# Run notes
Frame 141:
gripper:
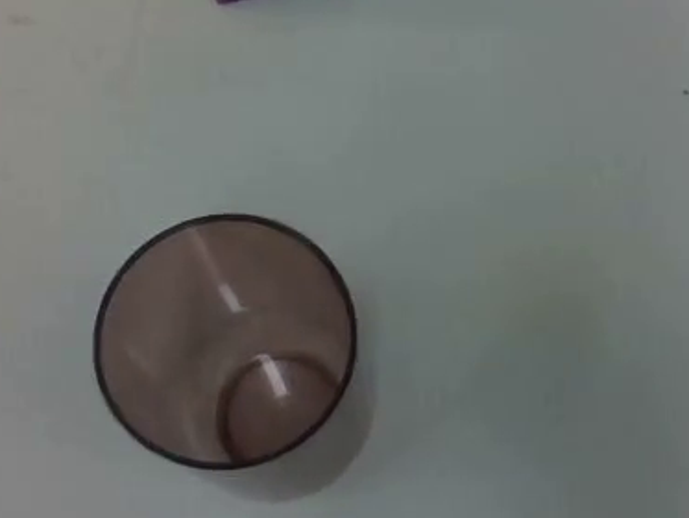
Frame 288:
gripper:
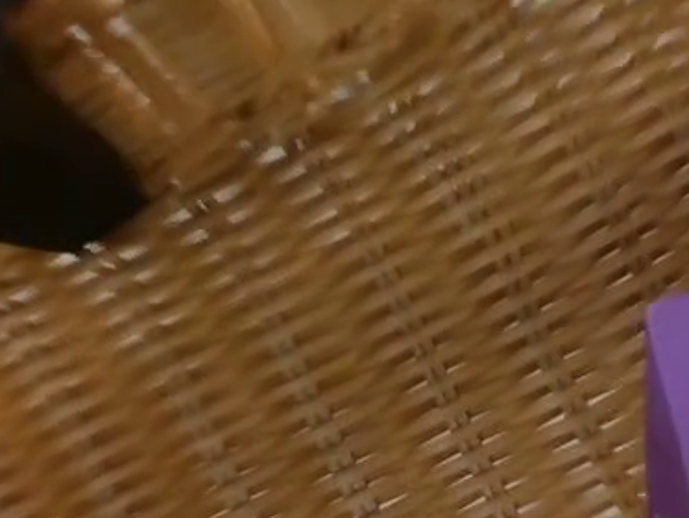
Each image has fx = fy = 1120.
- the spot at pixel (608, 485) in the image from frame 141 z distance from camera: 370 mm
